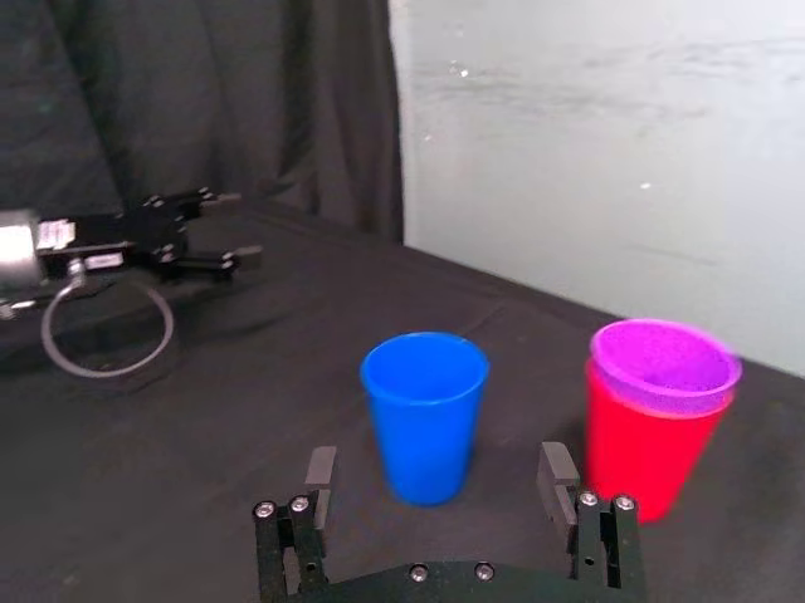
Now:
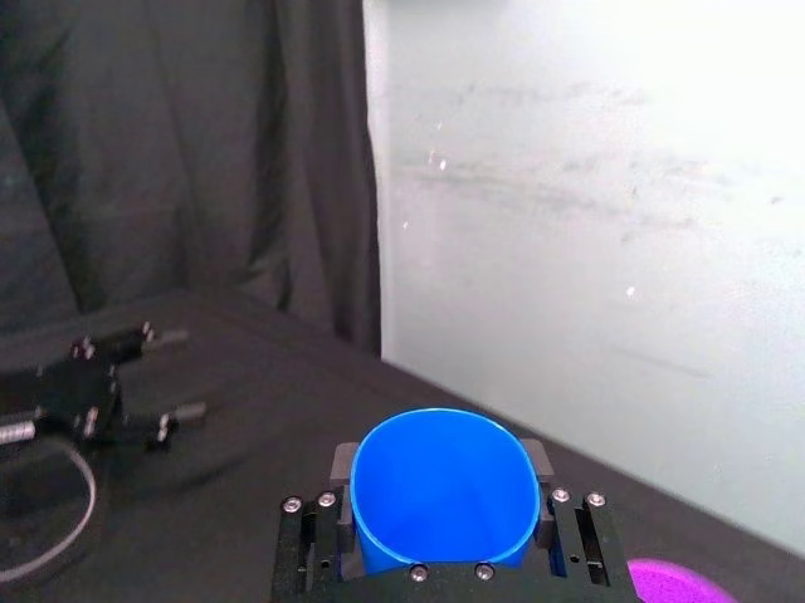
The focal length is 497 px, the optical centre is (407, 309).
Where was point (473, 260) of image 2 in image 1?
[494, 168]
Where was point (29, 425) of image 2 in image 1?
[117, 253]
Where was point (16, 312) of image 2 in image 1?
[71, 215]
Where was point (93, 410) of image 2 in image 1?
[169, 245]
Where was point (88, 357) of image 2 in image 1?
[158, 206]
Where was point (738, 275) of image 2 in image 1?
[751, 160]
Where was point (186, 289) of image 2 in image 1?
hidden
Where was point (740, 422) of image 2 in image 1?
[746, 306]
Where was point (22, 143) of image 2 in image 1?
[67, 50]
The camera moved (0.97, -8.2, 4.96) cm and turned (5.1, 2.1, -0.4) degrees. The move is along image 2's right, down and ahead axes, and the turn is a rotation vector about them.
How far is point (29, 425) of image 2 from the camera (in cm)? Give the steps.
Match in image 1: (117, 253)
Lens distortion: small
Without the rotation = (117, 253) rotated by (-5.1, -2.1, 0.4) degrees = (94, 295)
Parallax in y = 295 - 425 = -130 px
Pixels from centre = 295 - 309 = -14 px
Depth = (focal length · move down - pixels from centre · move ahead) / parallax = (497 · (-8.2) - (-14) · 4.96) / (-130) = (-4075.4 - (-69.44)) / (-130) = -4005.96 / (-130) = 30.8 cm
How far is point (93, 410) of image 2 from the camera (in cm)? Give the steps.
Match in image 1: (169, 245)
Lens distortion: small
Without the rotation = (169, 245) rotated by (-5.1, -2.1, 0.4) degrees = (148, 287)
Parallax in y = 287 - 410 = -123 px
Pixels from centre = 287 - 309 = -22 px
Depth = (focal length · move down - pixels from centre · move ahead) / parallax = (497 · (-8.2) - (-22) · 4.96) / (-123) = (-4075.4 - (-109.12)) / (-123) = -3966.28 / (-123) = 32.2 cm
